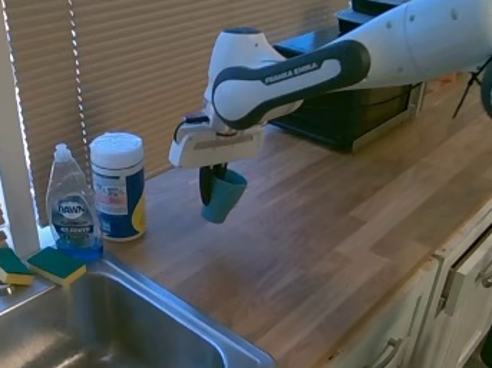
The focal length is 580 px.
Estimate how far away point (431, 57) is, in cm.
74.9
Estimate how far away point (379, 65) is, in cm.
78.5
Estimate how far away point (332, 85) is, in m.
0.808
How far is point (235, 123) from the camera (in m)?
0.910
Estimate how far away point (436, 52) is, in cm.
74.1
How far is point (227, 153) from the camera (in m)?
1.107
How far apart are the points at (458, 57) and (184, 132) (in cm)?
45.7
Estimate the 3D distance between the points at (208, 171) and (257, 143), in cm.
11.3
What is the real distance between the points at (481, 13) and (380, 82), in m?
0.146
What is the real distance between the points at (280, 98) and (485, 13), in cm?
27.6
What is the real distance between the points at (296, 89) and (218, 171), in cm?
32.0
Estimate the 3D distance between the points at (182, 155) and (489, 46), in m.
0.509
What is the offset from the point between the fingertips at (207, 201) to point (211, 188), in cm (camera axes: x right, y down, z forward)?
0.6, -2.5, -2.8
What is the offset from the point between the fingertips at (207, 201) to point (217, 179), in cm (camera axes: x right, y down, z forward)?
1.7, -4.2, -3.2
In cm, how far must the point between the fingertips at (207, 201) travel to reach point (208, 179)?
6.1
